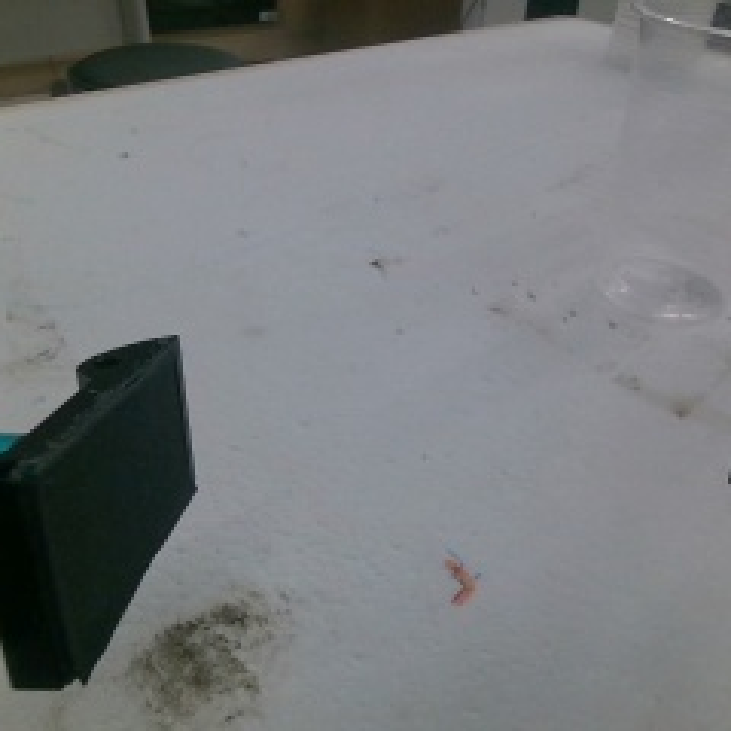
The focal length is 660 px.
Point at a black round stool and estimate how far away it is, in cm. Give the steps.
Position in the image: (117, 68)
Edges: (67, 76), (217, 50)
Apparent span = sqrt((217 - 67)^2 + (76 - 50)^2) = 152 px
Actual span ≈ 28.0 cm
Depth = focal length * actual span / apparent span = 660 * 28.0 / 152 = 121.6 cm
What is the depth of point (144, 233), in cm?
26.0
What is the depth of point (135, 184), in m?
0.294
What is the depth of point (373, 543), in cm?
15.3
